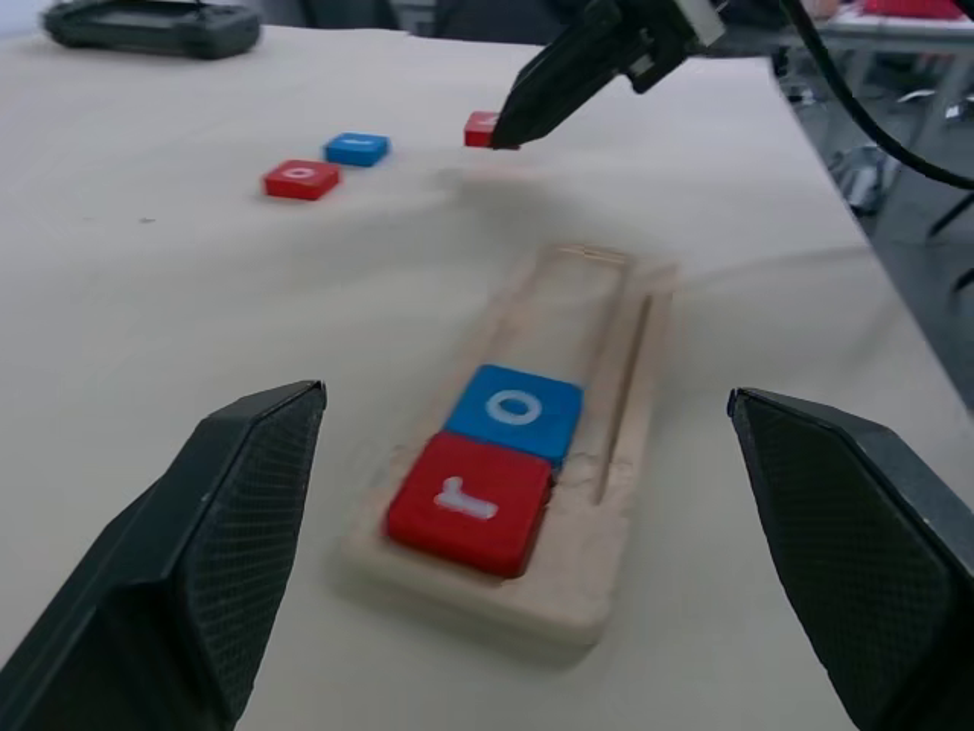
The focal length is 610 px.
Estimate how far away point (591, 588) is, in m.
0.14
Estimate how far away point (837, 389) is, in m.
0.22
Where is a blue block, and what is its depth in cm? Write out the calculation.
Location: (525, 411)
Edge pixels: (464, 392), (574, 428)
Apparent size = sqrt((574 - 464)^2 + (428 - 392)^2) = 116 px
Real size: about 3.6 cm
Distance = focal length * real size / apparent size = 610 * 3.6 / 116 = 18.9 cm
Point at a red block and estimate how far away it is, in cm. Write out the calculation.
Location: (472, 498)
Edge pixels: (405, 481), (539, 523)
Apparent size = sqrt((539 - 405)^2 + (523 - 481)^2) = 140 px
Real size: about 3.6 cm
Distance = focal length * real size / apparent size = 610 * 3.6 / 140 = 15.7 cm
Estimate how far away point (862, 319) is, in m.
0.26
